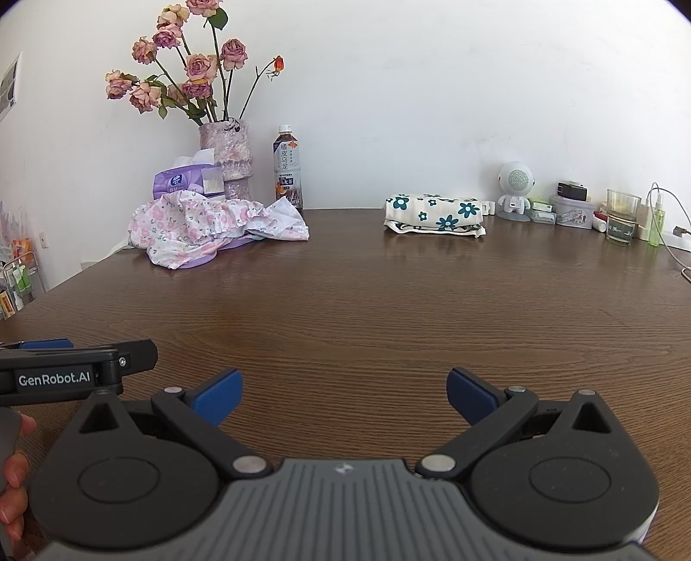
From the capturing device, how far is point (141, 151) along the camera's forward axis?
2.653ft

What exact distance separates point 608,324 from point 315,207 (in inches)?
27.04

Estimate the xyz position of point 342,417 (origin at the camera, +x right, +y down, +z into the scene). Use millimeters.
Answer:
(-2, 71, 175)

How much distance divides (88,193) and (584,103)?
5.393 feet

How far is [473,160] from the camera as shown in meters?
0.666

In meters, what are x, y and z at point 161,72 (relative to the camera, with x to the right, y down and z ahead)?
(-0.553, -0.661, 0.681)

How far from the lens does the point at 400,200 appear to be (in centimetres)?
51.5

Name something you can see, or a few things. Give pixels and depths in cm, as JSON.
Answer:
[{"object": "brown wooden table", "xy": [367, 311], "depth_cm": 29.0}]

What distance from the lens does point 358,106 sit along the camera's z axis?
664 mm

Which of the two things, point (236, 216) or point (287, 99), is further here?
point (287, 99)

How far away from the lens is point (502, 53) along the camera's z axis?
53.5 centimetres

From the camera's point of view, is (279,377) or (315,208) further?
(315,208)

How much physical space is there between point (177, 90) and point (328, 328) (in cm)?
70.9

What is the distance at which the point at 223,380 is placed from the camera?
0.352ft

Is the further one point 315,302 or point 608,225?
point 608,225

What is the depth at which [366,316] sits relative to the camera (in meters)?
0.281

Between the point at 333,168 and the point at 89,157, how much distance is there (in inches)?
38.34

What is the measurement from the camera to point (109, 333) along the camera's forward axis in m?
0.260
